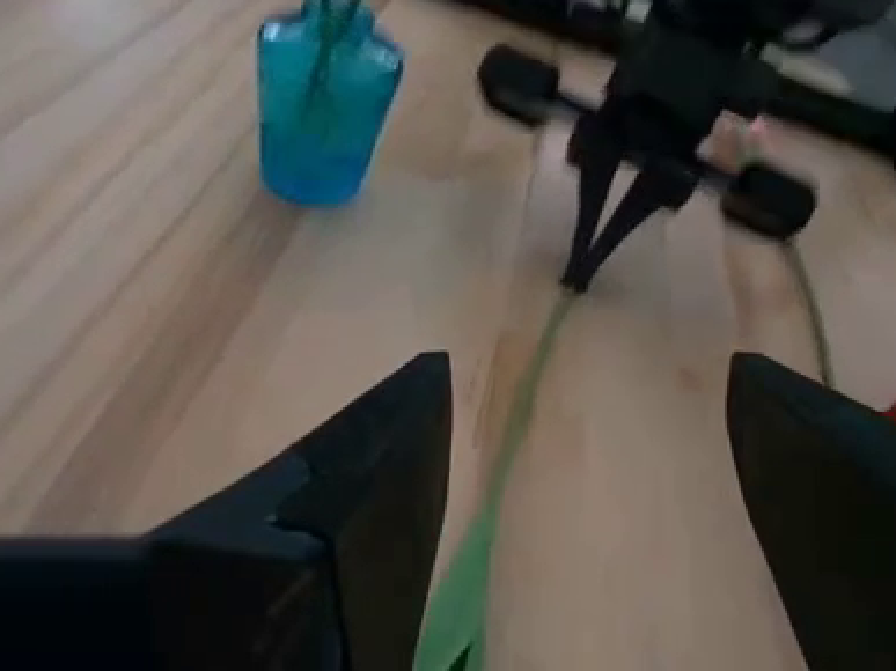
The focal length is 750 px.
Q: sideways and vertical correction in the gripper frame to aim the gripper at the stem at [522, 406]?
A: Left: 1.4 centimeters, then down: 11.8 centimeters
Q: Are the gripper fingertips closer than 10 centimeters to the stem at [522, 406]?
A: No
